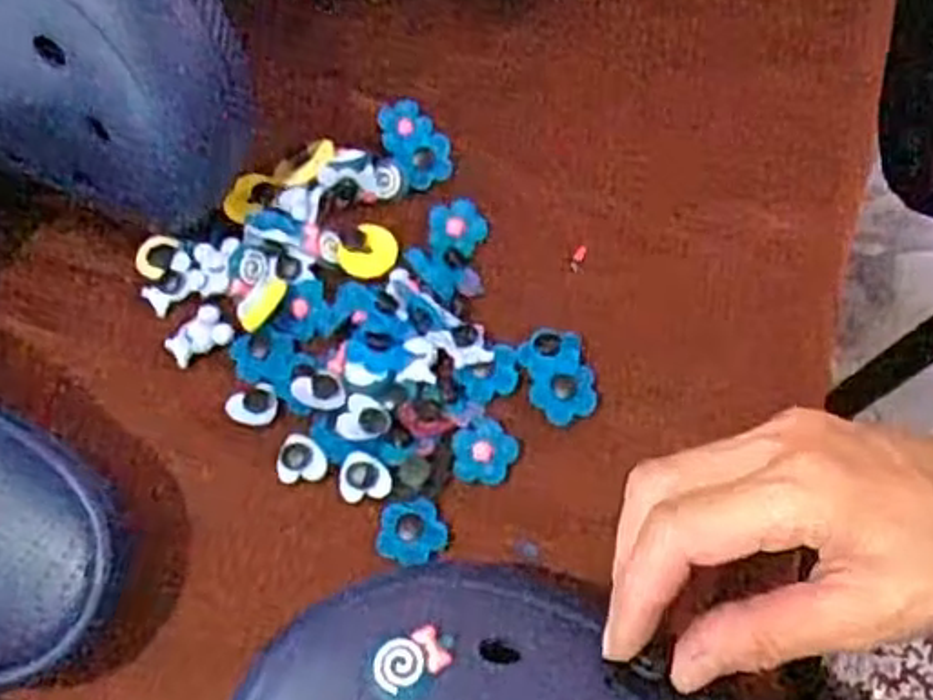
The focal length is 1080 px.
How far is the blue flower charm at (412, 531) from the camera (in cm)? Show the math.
Opposite edges: (376, 535), (449, 535)
True size ≈ 2.6 cm
Size in the image = 449 - 376 = 73 px
Depth = focal length · true size / size in the image = 1080 · 2.6 / 73 = 38.5 cm
